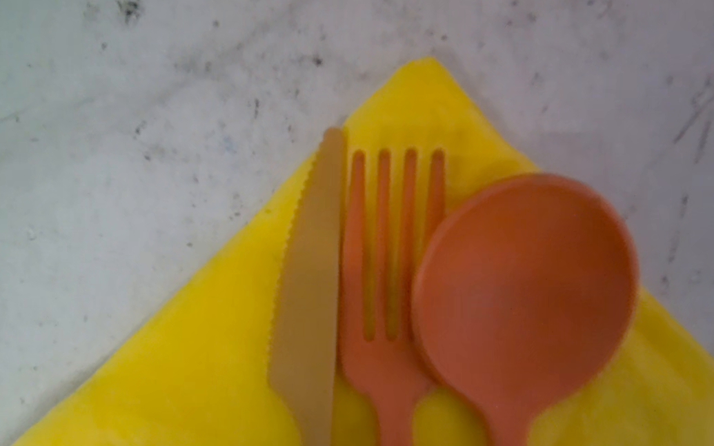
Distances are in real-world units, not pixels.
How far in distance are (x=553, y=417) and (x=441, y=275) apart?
0.037 metres

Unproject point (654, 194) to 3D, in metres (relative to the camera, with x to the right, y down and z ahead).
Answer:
(0.062, -0.005, 0.106)

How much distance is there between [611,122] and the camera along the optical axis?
10.7cm

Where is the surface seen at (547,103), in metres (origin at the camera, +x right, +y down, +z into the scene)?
(0.040, -0.024, 0.108)

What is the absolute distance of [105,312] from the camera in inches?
4.06

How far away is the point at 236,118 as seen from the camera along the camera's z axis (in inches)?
4.26

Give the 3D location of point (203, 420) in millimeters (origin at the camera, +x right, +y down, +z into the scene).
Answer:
(-34, 41, 96)

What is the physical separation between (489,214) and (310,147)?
4.2 centimetres

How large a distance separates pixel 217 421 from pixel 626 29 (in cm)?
11.9

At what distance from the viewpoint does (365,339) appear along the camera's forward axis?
0.311 feet

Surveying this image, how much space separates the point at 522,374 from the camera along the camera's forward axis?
9.3 centimetres

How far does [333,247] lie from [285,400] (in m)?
0.031

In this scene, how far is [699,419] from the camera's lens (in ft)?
0.317

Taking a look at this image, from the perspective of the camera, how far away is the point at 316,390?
93 mm

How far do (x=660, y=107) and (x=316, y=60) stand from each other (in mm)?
75

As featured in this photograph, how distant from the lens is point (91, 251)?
10.5 centimetres

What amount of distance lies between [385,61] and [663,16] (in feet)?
0.195

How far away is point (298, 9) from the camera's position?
0.111 metres
